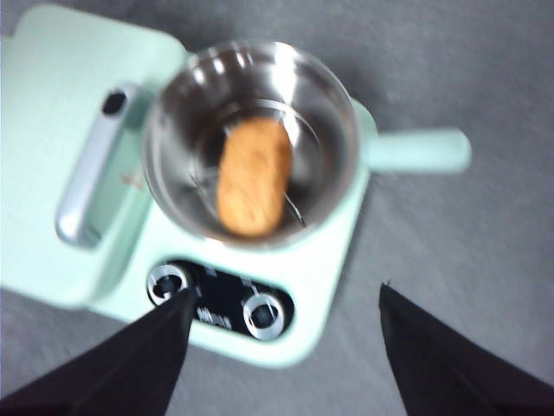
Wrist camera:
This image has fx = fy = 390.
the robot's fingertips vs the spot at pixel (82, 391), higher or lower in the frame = higher
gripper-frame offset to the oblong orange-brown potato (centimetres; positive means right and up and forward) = [-2.1, +0.1, +16.1]
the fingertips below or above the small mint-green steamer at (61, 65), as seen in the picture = below
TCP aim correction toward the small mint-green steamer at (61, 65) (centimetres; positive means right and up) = [-19.5, +6.3]
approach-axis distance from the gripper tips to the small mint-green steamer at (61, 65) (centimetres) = 26.0
